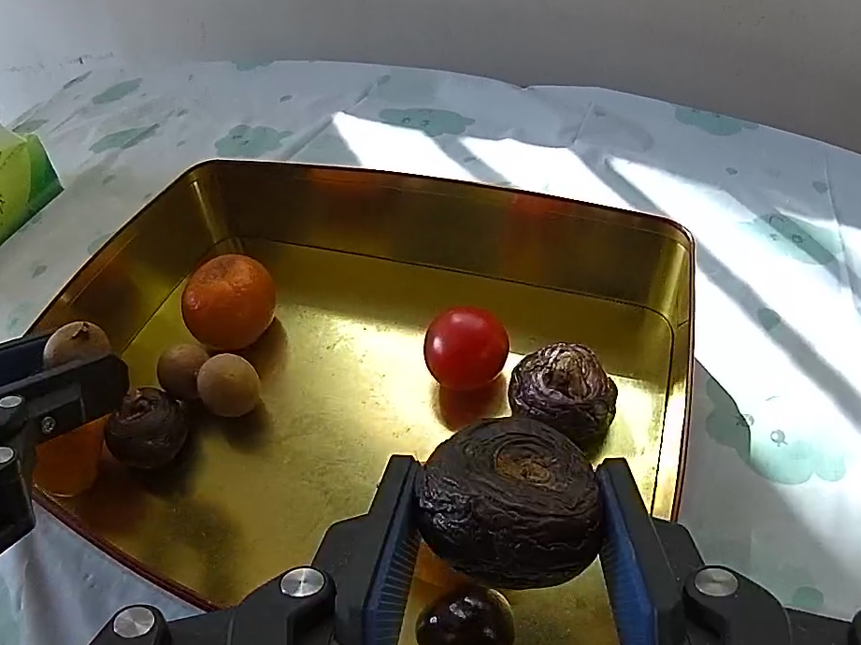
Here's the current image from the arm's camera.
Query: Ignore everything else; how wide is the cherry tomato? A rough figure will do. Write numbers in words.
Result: Three centimetres
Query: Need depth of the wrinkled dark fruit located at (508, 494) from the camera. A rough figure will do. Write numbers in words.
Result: Ten centimetres
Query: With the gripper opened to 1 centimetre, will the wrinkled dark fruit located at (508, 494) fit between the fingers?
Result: No
